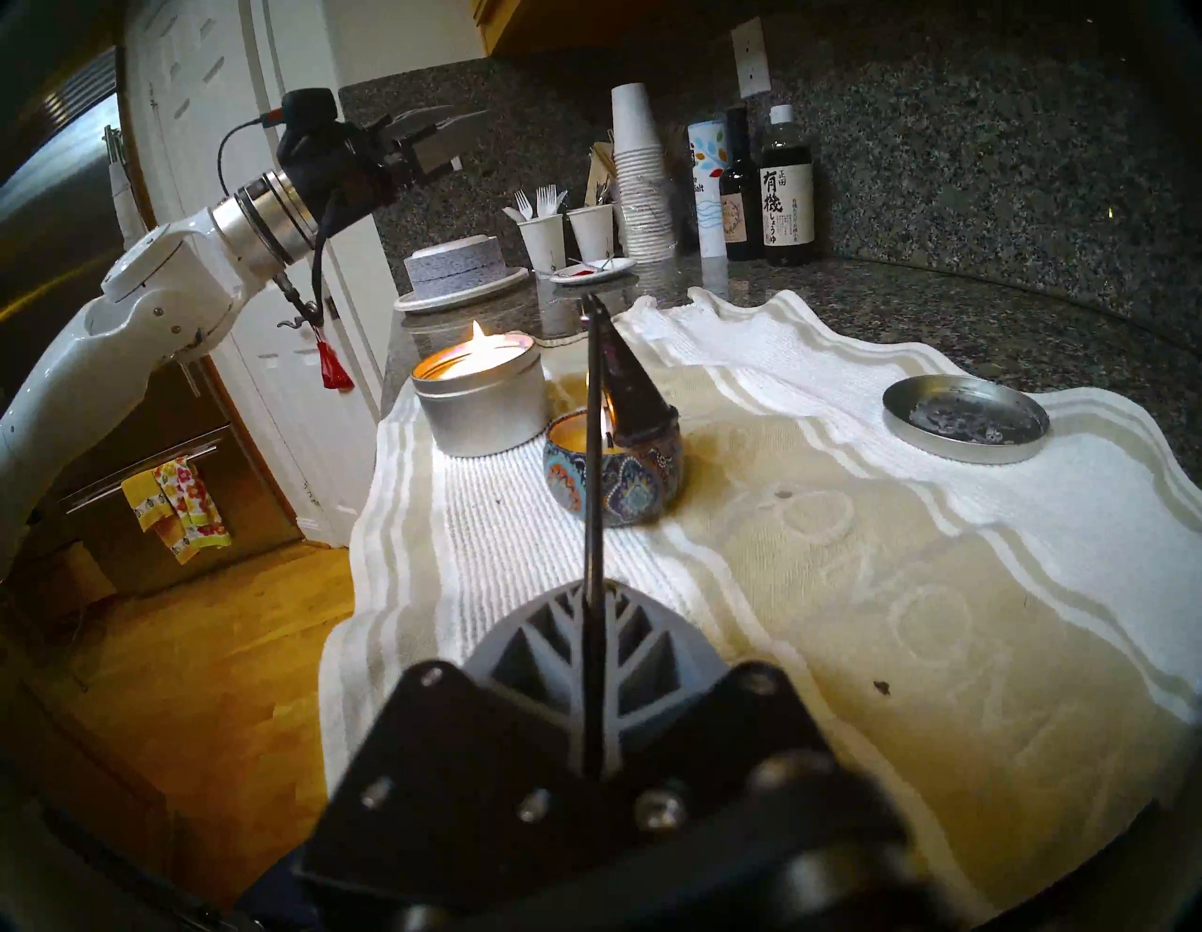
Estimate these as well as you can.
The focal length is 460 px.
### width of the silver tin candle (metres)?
0.074 metres

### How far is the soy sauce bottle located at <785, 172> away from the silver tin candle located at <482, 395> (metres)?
0.527 metres

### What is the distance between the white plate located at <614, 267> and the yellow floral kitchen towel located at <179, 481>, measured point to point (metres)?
1.812 metres

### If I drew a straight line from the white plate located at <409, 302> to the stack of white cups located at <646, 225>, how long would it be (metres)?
0.437 metres

